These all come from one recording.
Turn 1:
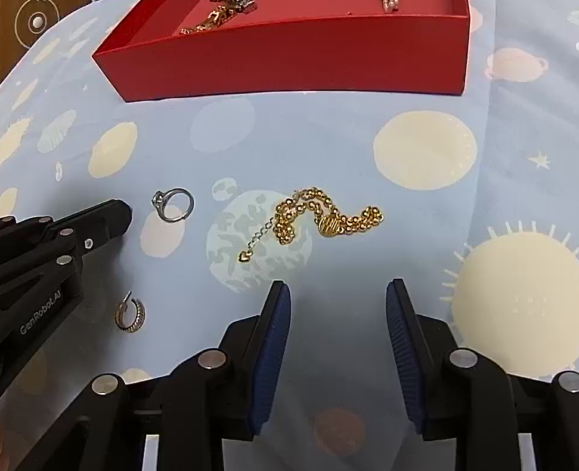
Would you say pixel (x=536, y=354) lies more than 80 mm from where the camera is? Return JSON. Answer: {"estimate": true}
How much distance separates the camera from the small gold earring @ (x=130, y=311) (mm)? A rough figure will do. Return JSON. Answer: {"estimate_mm": 168}
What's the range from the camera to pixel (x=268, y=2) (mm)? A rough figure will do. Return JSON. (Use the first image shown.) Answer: {"estimate_mm": 261}
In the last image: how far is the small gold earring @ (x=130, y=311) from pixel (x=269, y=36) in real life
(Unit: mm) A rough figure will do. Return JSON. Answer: {"estimate_mm": 154}
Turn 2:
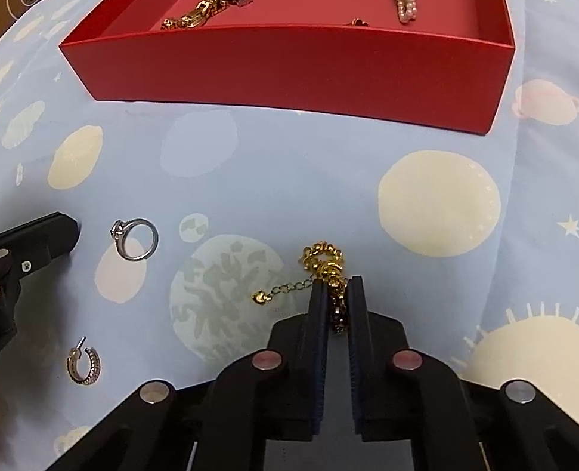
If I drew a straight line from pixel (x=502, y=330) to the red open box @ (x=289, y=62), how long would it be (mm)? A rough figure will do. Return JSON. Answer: {"estimate_mm": 132}
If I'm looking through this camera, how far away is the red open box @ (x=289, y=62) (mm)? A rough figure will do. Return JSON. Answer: {"estimate_mm": 139}
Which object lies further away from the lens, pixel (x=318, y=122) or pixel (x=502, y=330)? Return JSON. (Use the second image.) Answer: {"estimate": "pixel (x=318, y=122)"}
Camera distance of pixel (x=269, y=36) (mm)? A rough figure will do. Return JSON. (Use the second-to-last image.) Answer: {"estimate_mm": 166}
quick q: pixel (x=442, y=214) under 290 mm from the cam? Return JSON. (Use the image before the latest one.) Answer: {"estimate": true}
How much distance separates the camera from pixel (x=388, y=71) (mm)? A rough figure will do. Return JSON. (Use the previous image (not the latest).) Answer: {"estimate_mm": 168}
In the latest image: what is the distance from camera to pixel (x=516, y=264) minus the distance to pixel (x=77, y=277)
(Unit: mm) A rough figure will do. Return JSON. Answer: {"estimate_mm": -37}
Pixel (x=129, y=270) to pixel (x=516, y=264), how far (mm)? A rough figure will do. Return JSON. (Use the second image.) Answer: {"estimate_mm": 157}
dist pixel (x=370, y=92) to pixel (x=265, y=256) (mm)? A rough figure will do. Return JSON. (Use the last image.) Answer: {"estimate_mm": 79}
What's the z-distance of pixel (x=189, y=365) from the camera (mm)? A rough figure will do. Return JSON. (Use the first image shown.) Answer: {"estimate_mm": 81}
